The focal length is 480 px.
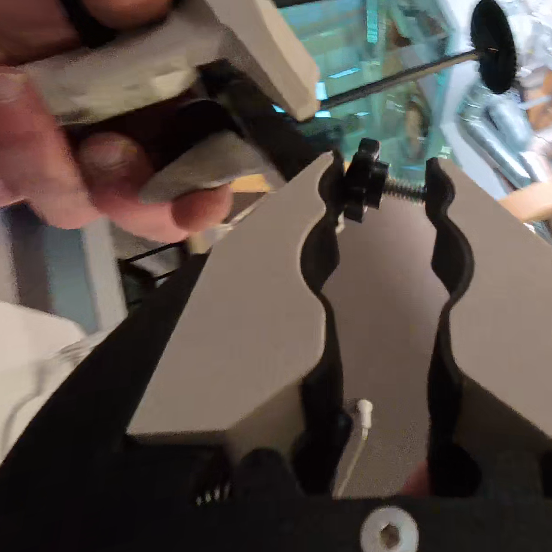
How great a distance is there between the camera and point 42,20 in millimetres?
177

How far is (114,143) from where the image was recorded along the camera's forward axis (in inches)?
7.18

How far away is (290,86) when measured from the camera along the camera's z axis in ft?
0.385

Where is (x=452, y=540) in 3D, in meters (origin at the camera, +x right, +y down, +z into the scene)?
(0.019, 0.027, 0.051)

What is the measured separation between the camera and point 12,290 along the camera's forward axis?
1.451ft

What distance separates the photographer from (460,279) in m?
0.088

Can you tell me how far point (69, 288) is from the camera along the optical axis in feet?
1.723

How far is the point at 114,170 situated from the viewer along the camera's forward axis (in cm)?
18.4

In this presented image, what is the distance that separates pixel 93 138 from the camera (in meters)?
0.184

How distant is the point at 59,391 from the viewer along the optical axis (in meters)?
0.081

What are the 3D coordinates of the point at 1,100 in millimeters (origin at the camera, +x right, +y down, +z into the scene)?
(-81, -56, 164)
